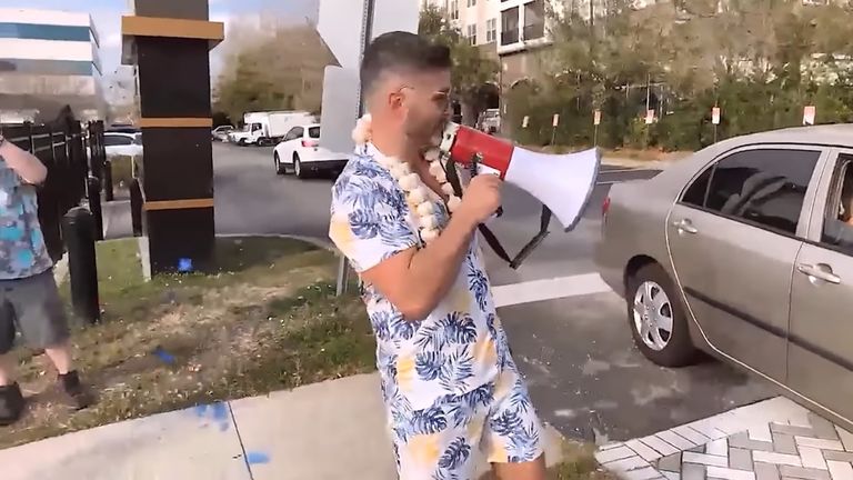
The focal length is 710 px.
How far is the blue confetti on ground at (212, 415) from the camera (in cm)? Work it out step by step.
Edge pixels: (193, 413), (230, 413)
Actual size: about 16.9 cm
Size in the image = 230 - 193 = 37 px
Depth = focal length * actual size / size in the image = 710 * 16.9 / 37 = 324.3 cm
